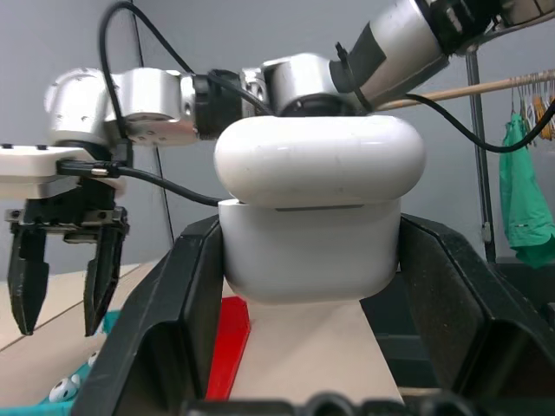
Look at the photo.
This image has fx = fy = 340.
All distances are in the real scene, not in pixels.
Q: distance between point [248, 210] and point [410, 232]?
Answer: ~0.042 m
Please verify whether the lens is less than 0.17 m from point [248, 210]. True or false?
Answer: true
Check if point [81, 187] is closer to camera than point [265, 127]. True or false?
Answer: false
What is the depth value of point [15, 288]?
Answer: ~0.236 m
